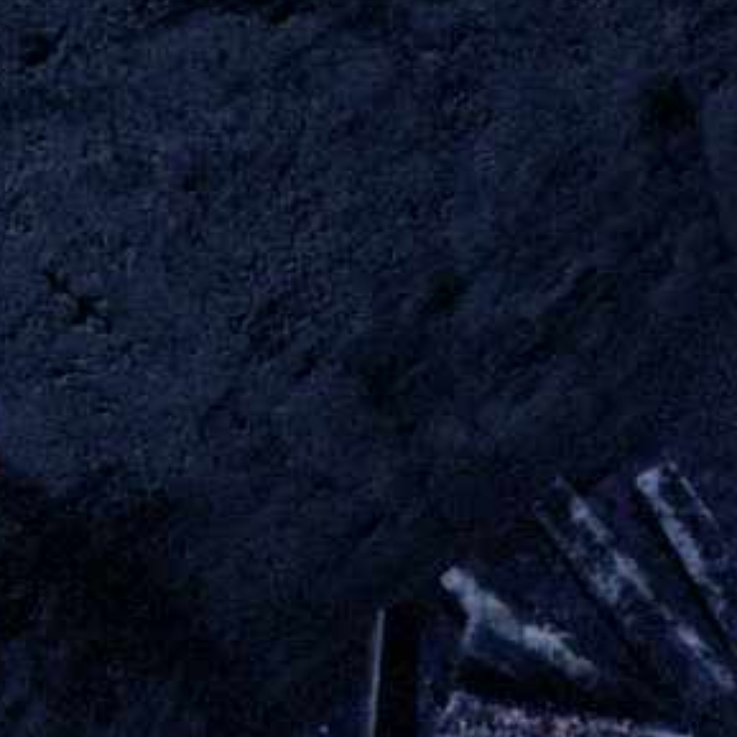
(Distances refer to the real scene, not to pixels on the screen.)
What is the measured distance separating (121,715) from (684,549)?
6.41 ft

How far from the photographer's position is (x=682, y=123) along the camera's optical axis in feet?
9.28

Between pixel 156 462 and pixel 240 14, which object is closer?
pixel 240 14

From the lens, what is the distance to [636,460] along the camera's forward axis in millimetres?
3422

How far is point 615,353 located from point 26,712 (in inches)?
90.6

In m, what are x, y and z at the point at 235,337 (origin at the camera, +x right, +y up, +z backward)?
(-0.37, 0.08, -2.42)

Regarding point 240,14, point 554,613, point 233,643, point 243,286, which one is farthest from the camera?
point 554,613

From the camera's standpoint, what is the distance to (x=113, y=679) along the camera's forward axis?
253 centimetres

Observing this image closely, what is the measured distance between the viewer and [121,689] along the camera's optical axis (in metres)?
2.54

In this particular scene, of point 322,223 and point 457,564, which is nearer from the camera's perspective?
point 322,223

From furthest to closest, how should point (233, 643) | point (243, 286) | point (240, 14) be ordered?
point (233, 643), point (243, 286), point (240, 14)

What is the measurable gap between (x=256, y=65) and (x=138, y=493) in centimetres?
125

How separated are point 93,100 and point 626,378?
2.18m

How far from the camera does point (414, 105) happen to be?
7.78 feet

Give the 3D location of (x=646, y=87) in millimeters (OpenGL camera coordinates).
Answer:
(947, 942, -2699)

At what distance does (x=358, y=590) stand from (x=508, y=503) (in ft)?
2.25

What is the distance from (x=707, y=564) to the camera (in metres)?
2.75

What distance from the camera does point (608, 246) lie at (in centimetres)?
290

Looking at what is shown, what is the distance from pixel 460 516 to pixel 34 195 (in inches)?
72.8

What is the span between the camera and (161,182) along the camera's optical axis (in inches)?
85.1

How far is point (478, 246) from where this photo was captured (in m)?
2.66

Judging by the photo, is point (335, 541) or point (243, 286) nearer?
point (243, 286)

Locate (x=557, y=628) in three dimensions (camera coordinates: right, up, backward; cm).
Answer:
(66, -91, -274)
